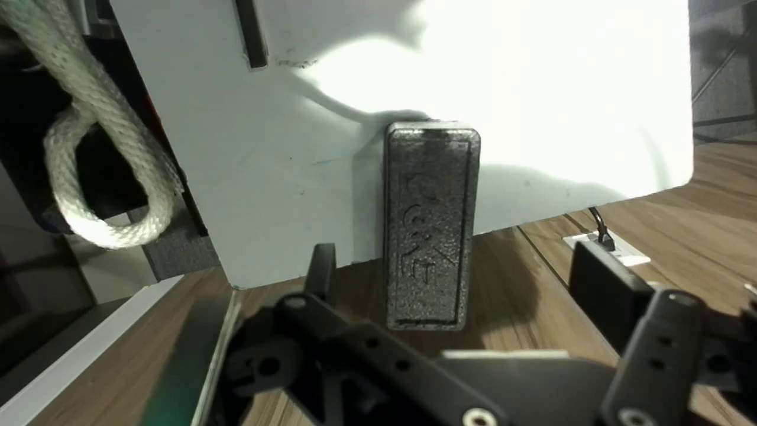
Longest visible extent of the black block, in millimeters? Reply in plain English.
Best guess, 124 mm.
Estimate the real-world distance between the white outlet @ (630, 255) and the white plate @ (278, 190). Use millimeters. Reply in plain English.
roughly 648 mm
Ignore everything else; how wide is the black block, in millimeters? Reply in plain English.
About 49 mm.
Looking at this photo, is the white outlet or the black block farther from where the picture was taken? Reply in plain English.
the white outlet
